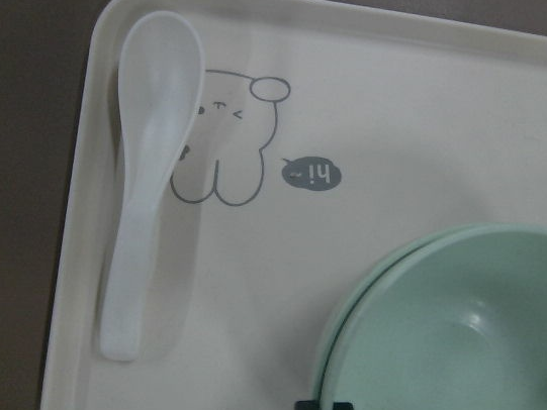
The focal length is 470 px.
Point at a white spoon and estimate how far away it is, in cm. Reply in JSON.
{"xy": [162, 57], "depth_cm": 20.1}
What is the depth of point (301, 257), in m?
0.218
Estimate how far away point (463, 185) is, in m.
0.233
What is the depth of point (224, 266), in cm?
21.3
